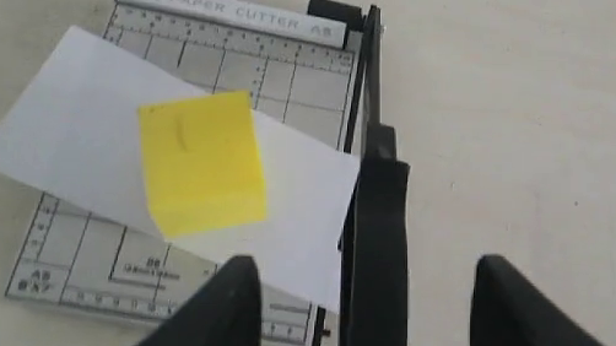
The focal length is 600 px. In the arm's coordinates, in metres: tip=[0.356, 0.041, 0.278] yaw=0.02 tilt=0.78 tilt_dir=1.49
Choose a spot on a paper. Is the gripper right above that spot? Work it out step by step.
Paper: at (68, 140)
Where the gripper would land: (345, 329)
Offset right in the picture ~ -0.161 m
Offset up in the picture ~ 0.131 m
Picture right, in the arm's axes = (cos(yaw), sin(yaw)) = (cos(0.02), sin(0.02)) = (1.000, 0.020)
Picture up, in the arm's axes = (-sin(yaw), cos(yaw)) = (-0.020, 1.000)
Move = offset right * picture right + offset up * picture up = -0.161 * (1.000, 0.020) + 0.131 * (-0.020, 1.000) = (-0.164, 0.128) m
Goal = tip + move = (0.356, 0.041) + (-0.164, 0.128) = (0.192, 0.169) m
Distance to move = sqrt((-0.164)**2 + 0.128**2) = 0.208 m
Lined up (within 0.02 m)? 0.208 >= 0.02, so no
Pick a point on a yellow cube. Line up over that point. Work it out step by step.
Yellow cube: at (204, 177)
Where the gripper would land: (345, 329)
Offset right in the picture ~ -0.066 m
Offset up in the picture ~ 0.090 m
Picture right, in the arm's axes = (cos(yaw), sin(yaw)) = (cos(0.02), sin(0.02)) = (1.000, 0.020)
Picture up, in the arm's axes = (-sin(yaw), cos(yaw)) = (-0.020, 1.000)
Move = offset right * picture right + offset up * picture up = -0.066 * (1.000, 0.020) + 0.090 * (-0.020, 1.000) = (-0.068, 0.089) m
Goal = tip + move = (0.356, 0.041) + (-0.068, 0.089) = (0.288, 0.130) m
Distance to move = sqrt((-0.068)**2 + 0.089**2) = 0.112 m
Lined up before moving (within 0.02 m)? 0.112 >= 0.02, so no
